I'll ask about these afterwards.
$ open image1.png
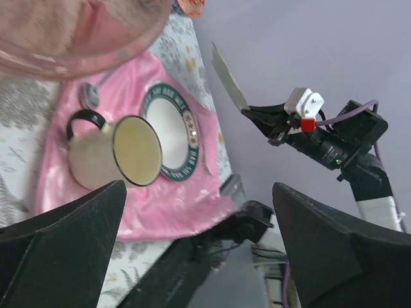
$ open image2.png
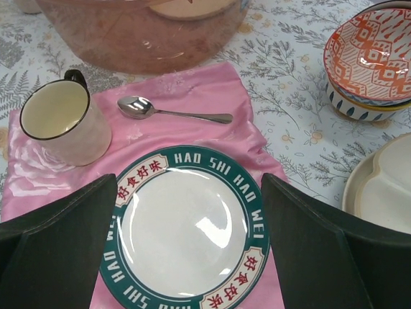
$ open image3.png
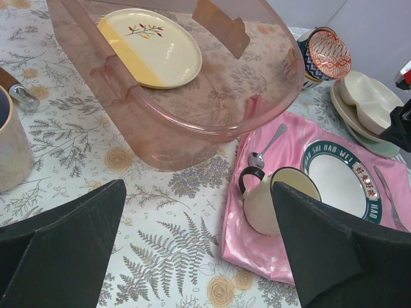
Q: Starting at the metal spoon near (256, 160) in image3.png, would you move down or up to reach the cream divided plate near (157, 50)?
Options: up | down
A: up
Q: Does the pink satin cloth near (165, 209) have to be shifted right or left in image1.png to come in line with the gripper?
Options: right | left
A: right
